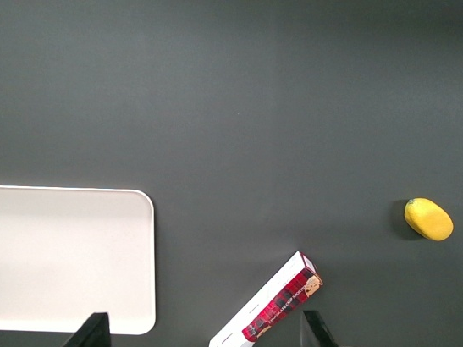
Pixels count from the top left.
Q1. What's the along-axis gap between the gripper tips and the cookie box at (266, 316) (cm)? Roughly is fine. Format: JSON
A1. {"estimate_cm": 32}

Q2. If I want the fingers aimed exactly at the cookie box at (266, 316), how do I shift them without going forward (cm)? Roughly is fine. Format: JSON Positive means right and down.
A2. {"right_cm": 7, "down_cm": 17}

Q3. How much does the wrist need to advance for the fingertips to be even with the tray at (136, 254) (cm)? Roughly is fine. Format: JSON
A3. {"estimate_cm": 39}

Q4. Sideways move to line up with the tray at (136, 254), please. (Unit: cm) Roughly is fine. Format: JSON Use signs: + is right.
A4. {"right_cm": -14}

